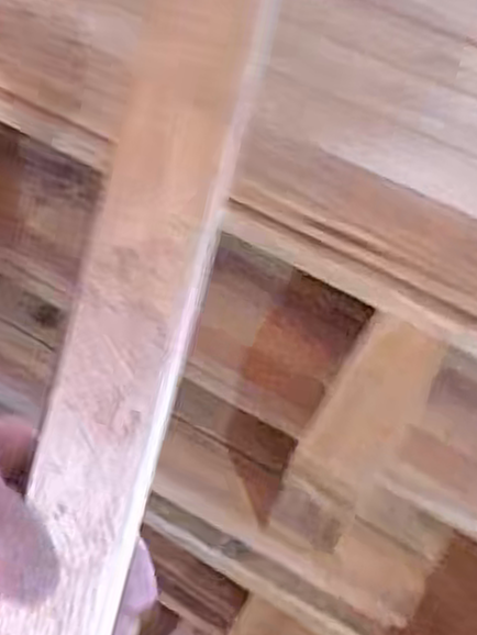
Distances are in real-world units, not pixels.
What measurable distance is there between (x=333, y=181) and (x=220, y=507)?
0.697 feet

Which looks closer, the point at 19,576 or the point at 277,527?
the point at 19,576

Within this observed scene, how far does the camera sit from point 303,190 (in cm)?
47.8

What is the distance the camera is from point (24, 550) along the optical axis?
0.910 ft

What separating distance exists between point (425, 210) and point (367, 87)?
95mm

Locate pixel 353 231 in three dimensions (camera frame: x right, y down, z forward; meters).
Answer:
(0.058, -0.044, 0.470)

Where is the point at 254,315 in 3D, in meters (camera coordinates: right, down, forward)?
(0.007, 0.000, 0.511)

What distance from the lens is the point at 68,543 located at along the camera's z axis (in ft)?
0.96

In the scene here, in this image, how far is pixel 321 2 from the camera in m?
0.56

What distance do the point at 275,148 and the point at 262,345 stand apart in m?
0.12

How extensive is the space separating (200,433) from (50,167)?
0.20m

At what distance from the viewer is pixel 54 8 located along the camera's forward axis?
1.743 feet

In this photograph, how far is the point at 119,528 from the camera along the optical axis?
296mm

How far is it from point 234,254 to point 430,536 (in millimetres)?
218

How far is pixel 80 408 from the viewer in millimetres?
298

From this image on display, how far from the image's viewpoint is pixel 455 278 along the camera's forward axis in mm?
465

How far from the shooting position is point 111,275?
12.04 inches

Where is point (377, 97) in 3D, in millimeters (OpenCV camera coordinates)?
(77, -126, 524)

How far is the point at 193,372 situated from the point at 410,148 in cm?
17.7
